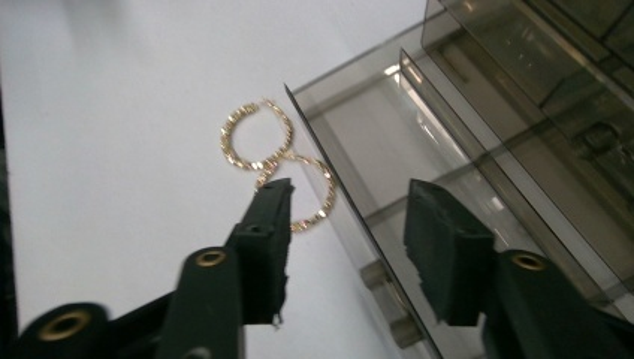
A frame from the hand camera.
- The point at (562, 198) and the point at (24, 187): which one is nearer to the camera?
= point at (562, 198)
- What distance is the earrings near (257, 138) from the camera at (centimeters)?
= 19.3
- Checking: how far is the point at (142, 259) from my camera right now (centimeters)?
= 17.8
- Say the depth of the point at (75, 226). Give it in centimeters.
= 19.4
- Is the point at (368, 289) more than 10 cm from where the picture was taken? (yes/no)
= yes
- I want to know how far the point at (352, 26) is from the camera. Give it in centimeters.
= 21.3
